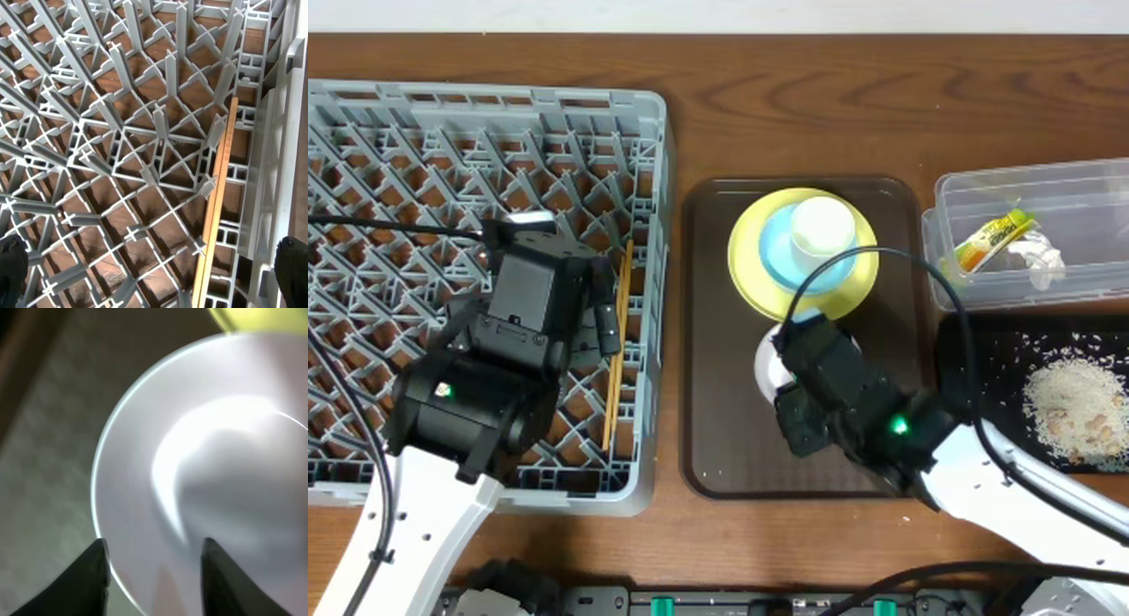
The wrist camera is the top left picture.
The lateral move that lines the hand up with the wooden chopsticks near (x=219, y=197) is 7cm right.
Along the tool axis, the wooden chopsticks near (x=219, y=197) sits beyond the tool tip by 16cm.
